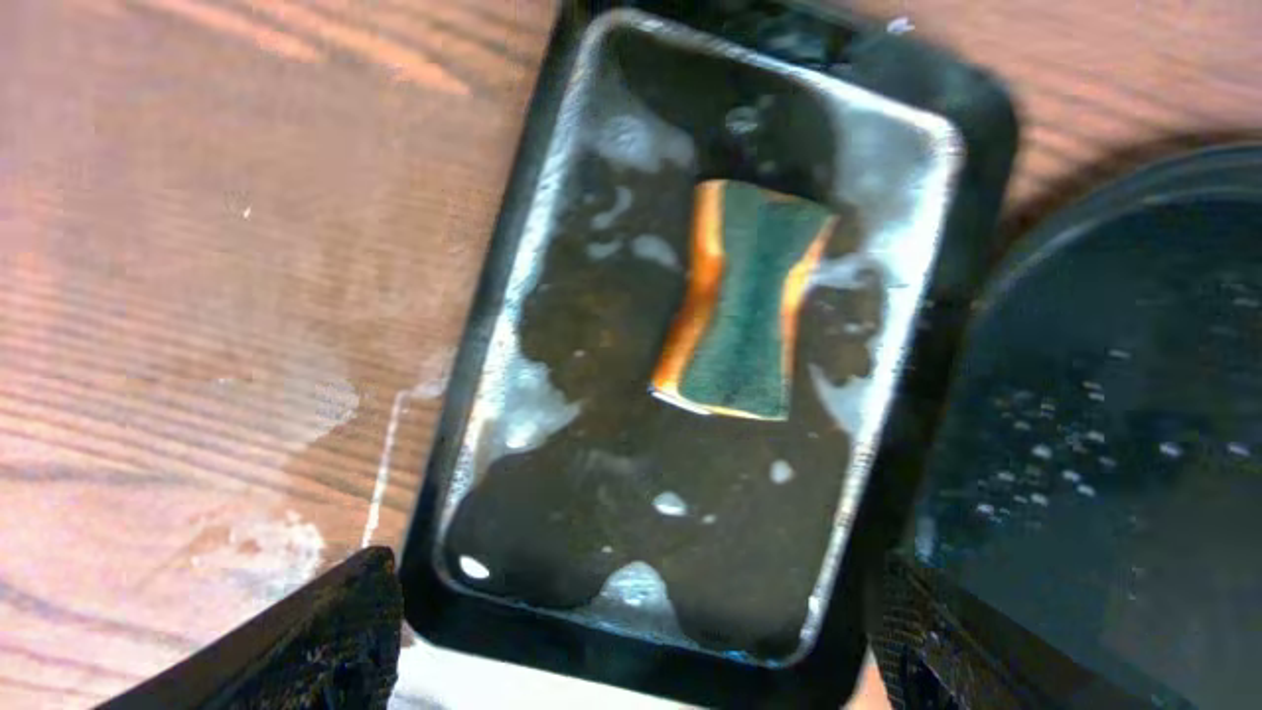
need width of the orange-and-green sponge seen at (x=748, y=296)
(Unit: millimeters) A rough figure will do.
About 46 millimetres across.
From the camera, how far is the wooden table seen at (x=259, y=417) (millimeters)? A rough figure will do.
It's roughly 261 millimetres from the lens.
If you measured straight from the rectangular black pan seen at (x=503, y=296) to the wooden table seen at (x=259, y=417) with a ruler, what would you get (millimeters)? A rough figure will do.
My estimate is 112 millimetres.
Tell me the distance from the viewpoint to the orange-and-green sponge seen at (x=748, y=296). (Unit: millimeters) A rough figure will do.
248 millimetres from the camera.
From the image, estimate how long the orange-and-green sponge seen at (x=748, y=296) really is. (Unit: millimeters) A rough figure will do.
Maybe 91 millimetres.
